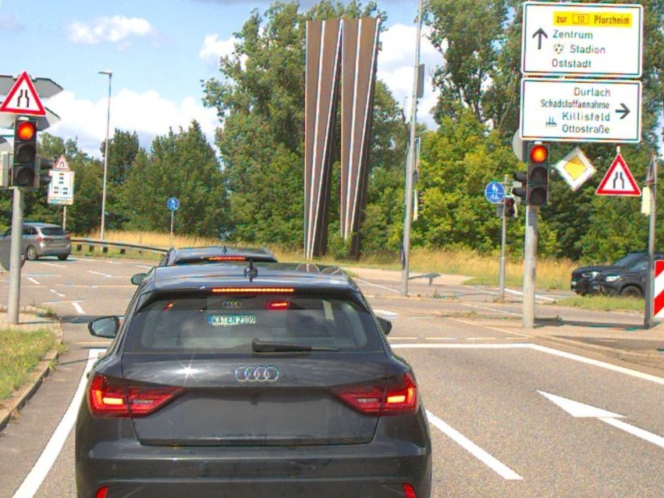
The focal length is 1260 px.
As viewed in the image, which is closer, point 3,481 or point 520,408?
point 3,481

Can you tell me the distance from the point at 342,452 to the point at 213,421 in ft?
2.03

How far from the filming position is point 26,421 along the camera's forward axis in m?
10.8

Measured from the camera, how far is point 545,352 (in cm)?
1794

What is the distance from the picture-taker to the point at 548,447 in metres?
9.83

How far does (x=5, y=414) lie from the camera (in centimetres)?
1061

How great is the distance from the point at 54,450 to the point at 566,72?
16.6m

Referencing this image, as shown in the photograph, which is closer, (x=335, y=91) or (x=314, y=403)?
(x=314, y=403)

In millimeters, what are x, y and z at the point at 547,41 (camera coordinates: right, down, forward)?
(4036, -3699, 23882)

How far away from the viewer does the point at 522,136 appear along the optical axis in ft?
77.0

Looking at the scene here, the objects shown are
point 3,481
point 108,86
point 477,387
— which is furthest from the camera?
point 108,86

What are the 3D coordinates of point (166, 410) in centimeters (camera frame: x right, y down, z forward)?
(-75, 70, 568)

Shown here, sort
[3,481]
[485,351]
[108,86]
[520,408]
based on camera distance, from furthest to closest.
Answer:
[108,86], [485,351], [520,408], [3,481]

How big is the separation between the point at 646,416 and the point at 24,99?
1360 cm

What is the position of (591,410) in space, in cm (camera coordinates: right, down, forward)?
(242, 144, 1197)

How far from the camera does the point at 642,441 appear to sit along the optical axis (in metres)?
10.2

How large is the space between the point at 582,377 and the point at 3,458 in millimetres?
7944

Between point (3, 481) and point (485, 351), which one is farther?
point (485, 351)

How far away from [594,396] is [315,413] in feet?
25.6

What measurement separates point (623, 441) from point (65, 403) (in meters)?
5.26

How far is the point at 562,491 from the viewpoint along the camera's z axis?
8045 millimetres

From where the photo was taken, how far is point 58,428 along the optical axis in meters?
10.4

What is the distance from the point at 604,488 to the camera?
824 cm
